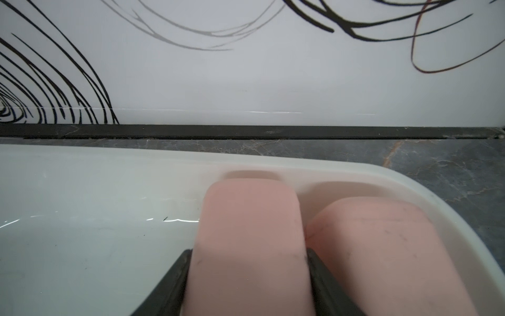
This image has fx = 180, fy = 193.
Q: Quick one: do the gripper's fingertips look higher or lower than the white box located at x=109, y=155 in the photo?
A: lower
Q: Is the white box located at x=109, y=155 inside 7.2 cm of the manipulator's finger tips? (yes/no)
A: no
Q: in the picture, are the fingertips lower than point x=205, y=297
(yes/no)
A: no
